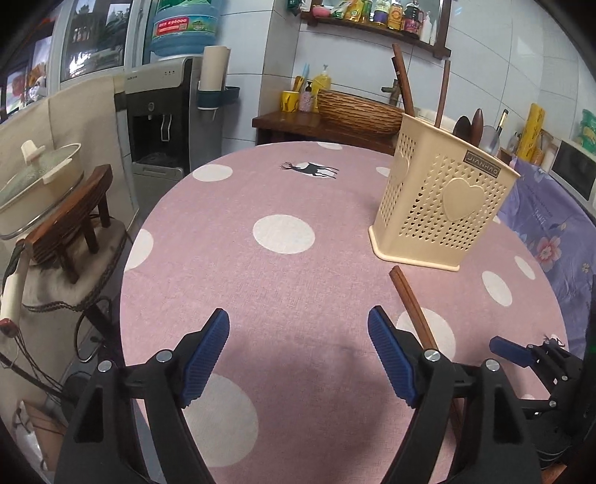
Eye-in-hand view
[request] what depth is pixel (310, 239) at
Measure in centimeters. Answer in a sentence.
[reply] The depth of pixel (310, 239) is 25.6 cm.
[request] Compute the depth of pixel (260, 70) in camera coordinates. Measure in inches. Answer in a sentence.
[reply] In camera coordinates, pixel (260, 70) has a depth of 26.3 in.
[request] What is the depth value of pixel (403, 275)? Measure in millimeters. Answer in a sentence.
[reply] Looking through the camera, pixel (403, 275) is about 224 mm away.
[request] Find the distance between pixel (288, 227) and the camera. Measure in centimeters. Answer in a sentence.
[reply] Pixel (288, 227) appears at a camera distance of 26.7 cm.
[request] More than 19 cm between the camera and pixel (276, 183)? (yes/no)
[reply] Yes.
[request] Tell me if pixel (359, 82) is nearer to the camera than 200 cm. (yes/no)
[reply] Yes.
